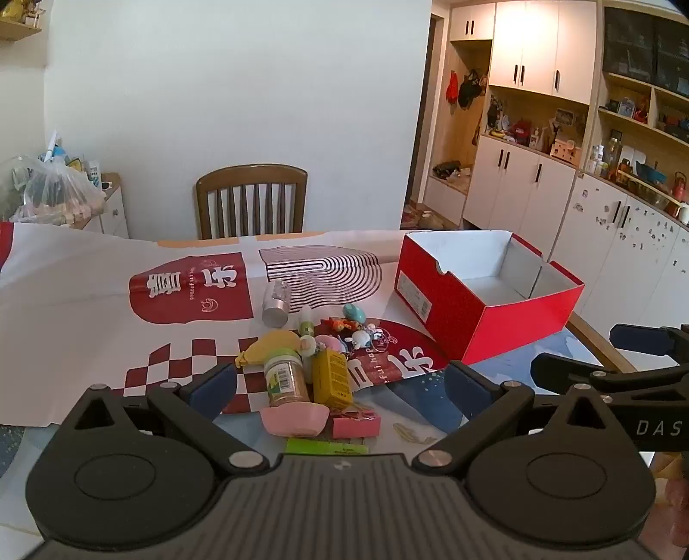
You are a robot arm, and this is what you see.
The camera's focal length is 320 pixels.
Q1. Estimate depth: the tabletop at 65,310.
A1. About 414mm

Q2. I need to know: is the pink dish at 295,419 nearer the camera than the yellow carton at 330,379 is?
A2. Yep

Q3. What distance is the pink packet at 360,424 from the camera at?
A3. About 317mm

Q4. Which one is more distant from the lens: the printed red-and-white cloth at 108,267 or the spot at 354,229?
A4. The spot at 354,229

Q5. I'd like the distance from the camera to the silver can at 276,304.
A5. About 453mm

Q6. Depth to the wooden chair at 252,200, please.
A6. About 1291mm

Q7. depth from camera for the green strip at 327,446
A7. About 307mm

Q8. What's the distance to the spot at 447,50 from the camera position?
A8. About 2408mm

